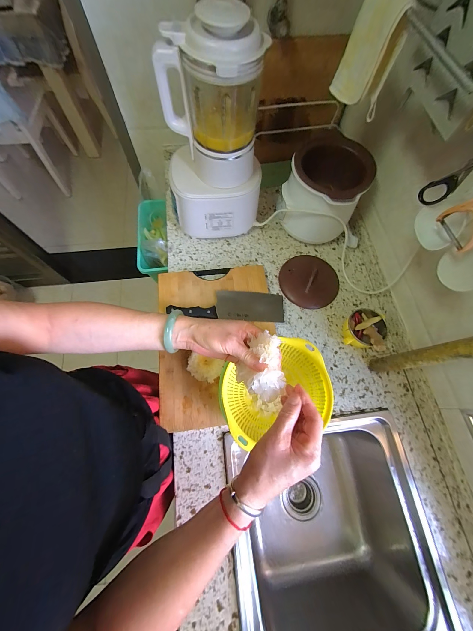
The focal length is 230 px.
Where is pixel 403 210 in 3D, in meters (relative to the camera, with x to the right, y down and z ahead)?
(0.404, -0.253, 0.566)

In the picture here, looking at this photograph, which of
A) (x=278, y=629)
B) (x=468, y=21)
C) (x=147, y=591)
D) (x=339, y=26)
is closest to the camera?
(x=147, y=591)

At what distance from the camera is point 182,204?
58.7 cm

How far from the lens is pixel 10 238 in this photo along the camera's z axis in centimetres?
108.2

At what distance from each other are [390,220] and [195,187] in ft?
1.660

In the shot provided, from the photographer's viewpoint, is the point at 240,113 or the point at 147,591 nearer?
the point at 147,591

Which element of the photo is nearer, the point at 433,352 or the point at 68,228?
the point at 433,352

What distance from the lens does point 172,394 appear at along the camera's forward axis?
531 mm

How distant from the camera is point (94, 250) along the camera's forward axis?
156.0 cm

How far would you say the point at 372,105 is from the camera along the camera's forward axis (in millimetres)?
450

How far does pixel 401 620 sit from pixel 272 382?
592mm

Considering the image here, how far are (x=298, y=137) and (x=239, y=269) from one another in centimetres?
49.9

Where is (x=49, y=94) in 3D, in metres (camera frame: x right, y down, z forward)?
(-1.234, -1.451, 1.544)

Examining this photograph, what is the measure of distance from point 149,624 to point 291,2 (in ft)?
3.572

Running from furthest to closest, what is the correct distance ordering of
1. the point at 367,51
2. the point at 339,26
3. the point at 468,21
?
the point at 339,26 > the point at 367,51 > the point at 468,21

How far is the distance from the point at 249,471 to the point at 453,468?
523mm

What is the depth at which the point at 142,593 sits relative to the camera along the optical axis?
23.8cm

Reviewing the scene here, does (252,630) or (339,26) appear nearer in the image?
(252,630)

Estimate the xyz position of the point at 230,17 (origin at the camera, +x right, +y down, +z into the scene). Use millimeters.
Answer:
(-8, -447, 353)

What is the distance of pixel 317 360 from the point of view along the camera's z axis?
1.586 ft

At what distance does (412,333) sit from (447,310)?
0.097m

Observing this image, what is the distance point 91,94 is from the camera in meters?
1.654

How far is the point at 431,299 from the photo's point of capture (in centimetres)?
52.4
